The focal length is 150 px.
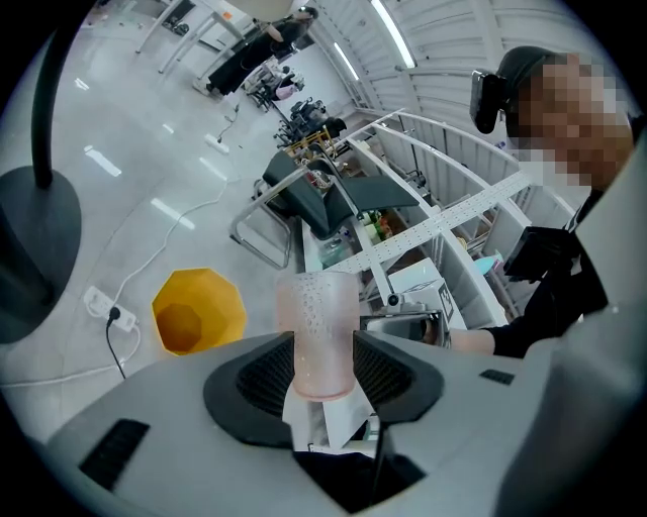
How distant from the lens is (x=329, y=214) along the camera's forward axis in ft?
3.215

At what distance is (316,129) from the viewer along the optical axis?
7.259 feet

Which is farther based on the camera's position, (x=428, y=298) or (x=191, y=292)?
(x=191, y=292)

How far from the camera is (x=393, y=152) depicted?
1775 mm

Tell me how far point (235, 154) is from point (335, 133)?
2054mm

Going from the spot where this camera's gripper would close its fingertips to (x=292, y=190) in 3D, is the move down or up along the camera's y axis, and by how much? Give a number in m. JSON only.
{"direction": "up", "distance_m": 0.358}

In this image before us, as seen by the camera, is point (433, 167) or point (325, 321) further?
point (433, 167)

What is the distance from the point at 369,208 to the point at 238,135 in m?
1.707

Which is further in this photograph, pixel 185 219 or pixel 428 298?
pixel 185 219

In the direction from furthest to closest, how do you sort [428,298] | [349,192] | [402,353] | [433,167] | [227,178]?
[433,167] > [227,178] > [349,192] > [428,298] > [402,353]

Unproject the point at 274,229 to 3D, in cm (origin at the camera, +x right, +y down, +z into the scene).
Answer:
(-41.8, -22.3, 120.9)

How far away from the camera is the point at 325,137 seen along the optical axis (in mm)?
1806

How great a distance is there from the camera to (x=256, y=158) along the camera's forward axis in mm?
1445

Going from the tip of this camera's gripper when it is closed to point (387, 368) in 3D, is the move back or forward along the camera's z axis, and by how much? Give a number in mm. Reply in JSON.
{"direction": "back", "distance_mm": 38}

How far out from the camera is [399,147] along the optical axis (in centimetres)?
150.4

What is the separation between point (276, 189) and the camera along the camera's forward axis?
1.973ft

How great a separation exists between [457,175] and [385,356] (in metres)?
1.424

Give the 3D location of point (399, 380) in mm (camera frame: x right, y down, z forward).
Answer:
(39, 65, 63)

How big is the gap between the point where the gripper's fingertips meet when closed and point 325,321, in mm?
10

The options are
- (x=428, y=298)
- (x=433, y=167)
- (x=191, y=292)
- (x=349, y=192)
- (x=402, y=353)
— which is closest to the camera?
(x=402, y=353)

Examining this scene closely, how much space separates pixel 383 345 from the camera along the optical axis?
0.274 ft

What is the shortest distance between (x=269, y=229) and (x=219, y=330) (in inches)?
34.20

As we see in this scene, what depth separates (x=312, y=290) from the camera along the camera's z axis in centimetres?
11.8

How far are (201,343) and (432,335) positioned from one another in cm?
65.8

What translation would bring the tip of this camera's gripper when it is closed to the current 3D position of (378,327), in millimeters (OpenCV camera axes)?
(43, 15, 25)

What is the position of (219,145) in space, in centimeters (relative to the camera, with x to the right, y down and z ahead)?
(-84.9, -89.7, 92.2)

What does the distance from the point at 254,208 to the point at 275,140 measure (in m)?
2.667
